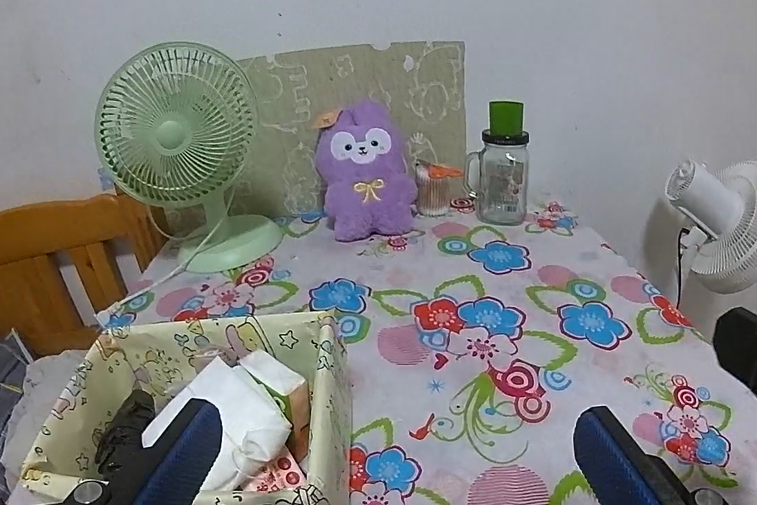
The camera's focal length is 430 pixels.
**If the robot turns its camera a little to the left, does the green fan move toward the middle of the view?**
yes

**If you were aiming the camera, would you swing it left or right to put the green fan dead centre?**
left

